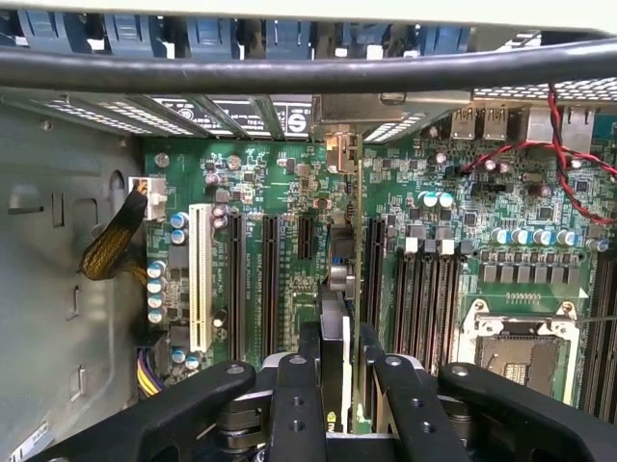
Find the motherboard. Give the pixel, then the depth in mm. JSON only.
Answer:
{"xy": [288, 183], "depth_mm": 226}

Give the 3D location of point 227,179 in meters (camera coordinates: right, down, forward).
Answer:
(-0.048, -0.033, 0.226)

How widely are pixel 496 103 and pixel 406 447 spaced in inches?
7.19

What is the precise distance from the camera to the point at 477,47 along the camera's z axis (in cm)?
10.6

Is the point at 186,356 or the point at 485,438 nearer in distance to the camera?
the point at 485,438

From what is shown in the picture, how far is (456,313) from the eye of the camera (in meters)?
0.23

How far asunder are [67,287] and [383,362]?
0.14m

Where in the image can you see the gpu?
(359, 253)

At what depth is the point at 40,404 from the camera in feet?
0.50

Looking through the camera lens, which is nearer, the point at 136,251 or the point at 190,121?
the point at 190,121

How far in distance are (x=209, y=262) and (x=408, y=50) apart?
0.536ft

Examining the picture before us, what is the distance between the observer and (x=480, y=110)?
0.21 meters

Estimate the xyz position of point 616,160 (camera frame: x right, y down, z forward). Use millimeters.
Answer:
(186, -45, 226)

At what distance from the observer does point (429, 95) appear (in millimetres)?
112

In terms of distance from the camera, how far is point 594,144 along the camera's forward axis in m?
0.22

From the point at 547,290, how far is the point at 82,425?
0.884ft

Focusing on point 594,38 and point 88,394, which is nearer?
point 594,38

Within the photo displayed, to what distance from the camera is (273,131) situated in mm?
198

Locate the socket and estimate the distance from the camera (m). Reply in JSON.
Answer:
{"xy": [510, 352], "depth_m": 0.237}

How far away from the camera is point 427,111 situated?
0.411 feet
